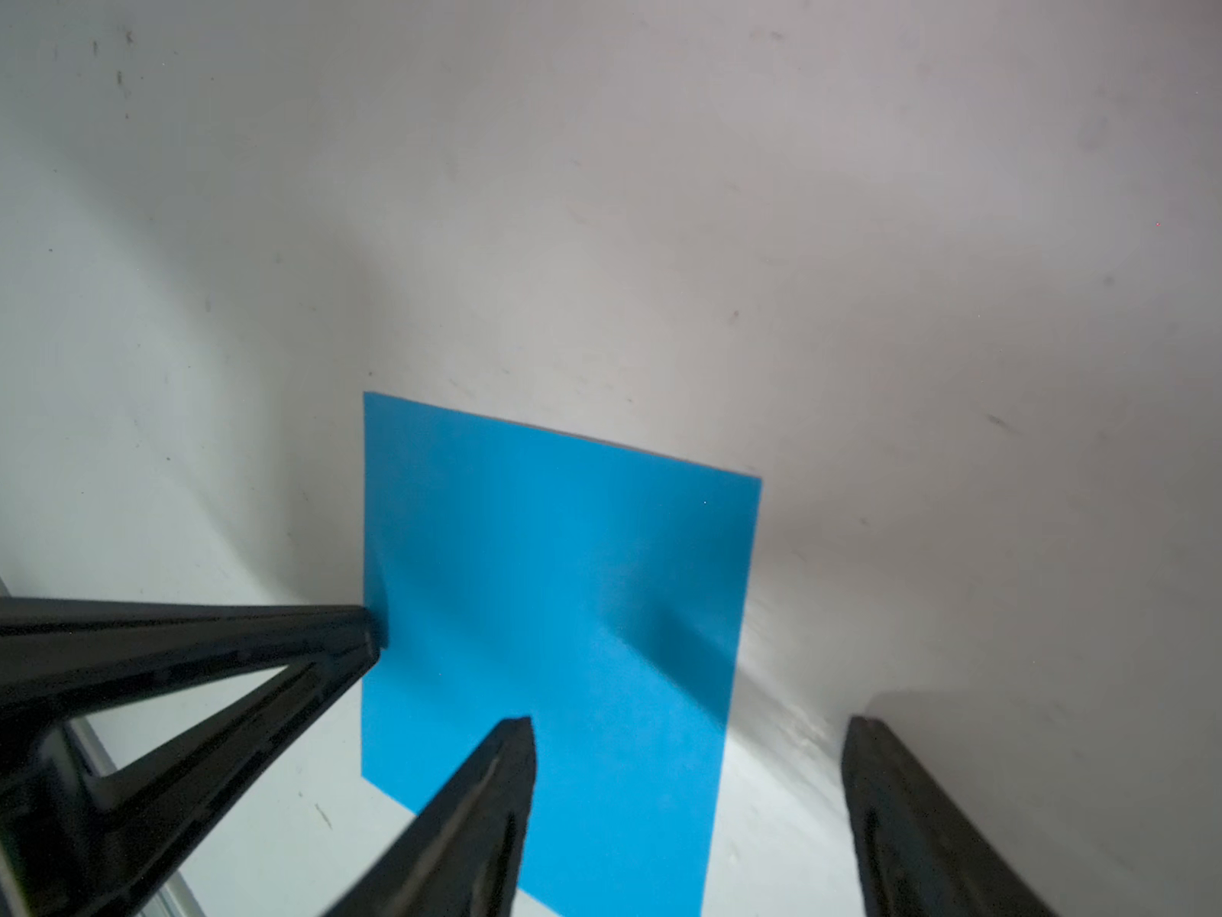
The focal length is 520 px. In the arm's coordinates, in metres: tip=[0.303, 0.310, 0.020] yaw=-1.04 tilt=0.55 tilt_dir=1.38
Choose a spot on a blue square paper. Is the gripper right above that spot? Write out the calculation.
Blue square paper: at (560, 555)
Spot straight below the gripper: (712, 706)
Offset right in the image ≈ -0.037 m
Offset up in the image ≈ 0.025 m
Image right, in the arm's axes = (cos(yaw), sin(yaw)) = (cos(-1.04), sin(-1.04)) = (0.506, -0.862)
Image up, in the arm's axes = (-sin(yaw), cos(yaw)) = (0.862, 0.506)
Move = offset right × image right + offset up × image up = -0.037 × (0.506, -0.862) + 0.025 × (0.862, 0.506) = (0.003, 0.045) m
New position = tip + move = (0.303, 0.310) + (0.003, 0.045) = (0.306, 0.355) m
Length of the move = √(0.003² + 0.045²) = 0.045 m
Lined up (within 0.02 m)? 0.045 ≥ 0.02, so no
